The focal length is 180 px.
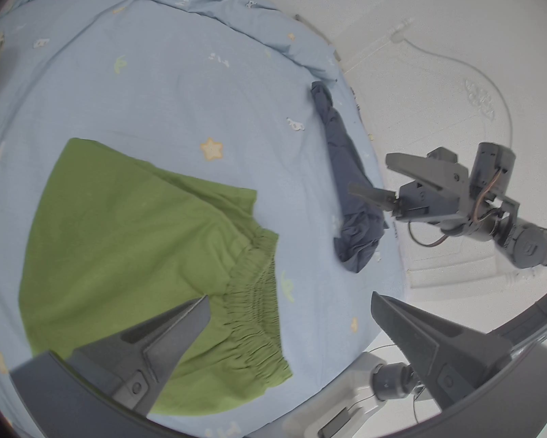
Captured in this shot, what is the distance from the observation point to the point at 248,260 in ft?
0.622

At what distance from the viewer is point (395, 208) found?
0.636ft

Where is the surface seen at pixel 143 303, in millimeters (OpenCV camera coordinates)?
(-128, 83, 143)

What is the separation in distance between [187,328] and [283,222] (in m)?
0.234

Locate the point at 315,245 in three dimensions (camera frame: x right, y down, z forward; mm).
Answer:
(78, 50, 325)

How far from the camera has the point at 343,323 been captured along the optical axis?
32.2 centimetres

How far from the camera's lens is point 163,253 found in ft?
0.530

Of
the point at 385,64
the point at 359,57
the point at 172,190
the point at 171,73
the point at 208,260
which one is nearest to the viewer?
the point at 172,190

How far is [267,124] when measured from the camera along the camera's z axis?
32.9cm

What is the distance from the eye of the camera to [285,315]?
0.251 m

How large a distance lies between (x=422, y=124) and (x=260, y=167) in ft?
2.543

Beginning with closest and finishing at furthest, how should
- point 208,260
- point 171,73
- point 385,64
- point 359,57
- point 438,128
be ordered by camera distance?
point 208,260 < point 171,73 < point 438,128 < point 385,64 < point 359,57

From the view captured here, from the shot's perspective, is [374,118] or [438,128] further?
[374,118]

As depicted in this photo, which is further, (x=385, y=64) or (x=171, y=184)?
(x=385, y=64)

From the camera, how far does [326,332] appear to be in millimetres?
289

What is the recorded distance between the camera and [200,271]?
0.187 meters

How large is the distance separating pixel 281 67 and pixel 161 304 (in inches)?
24.55

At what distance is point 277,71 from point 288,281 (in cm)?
53.8

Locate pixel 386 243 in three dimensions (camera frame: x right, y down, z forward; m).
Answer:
(0.386, 0.090, 0.535)

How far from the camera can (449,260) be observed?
459mm

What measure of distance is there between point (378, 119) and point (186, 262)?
99.6cm

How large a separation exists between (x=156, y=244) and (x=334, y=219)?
337 millimetres
